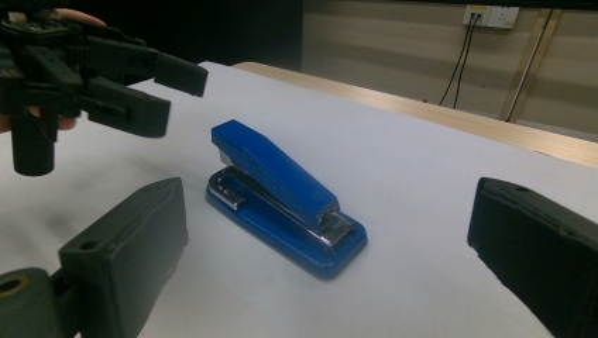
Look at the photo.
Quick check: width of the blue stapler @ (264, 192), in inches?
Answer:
A grasp on the blue stapler @ (264, 192) requires a jaw opening of about 2.3 in.
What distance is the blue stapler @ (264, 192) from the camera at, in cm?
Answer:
Along the camera's viewing axis, the blue stapler @ (264, 192) is 22.4 cm out.
